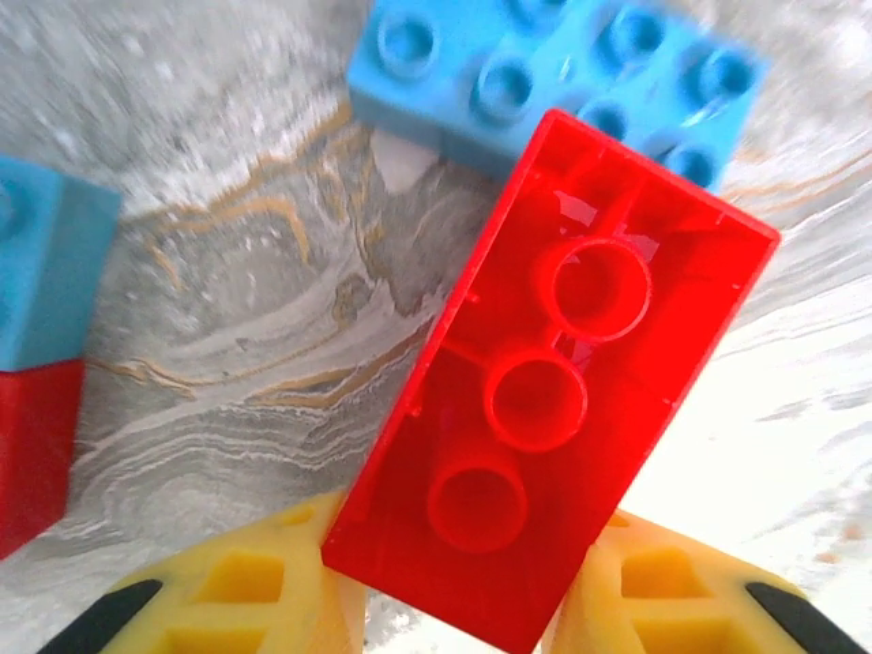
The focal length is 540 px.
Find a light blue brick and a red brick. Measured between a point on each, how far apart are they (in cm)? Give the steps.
Light blue brick: at (545, 74), depth ~ 8.5 cm
Red brick: at (545, 395), depth ~ 7.2 cm
Gap in the image plane ~ 5.0 cm
Depth gap = 8.5 - 7.2 = 1.3 cm
Total distance = sqrt(gap in the image plane**2 + depth gap**2) = sqrt(5.0**2 + 1.3**2) = 5.2 cm
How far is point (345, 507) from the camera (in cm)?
7.0
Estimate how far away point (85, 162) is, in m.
0.097
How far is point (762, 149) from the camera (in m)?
0.109
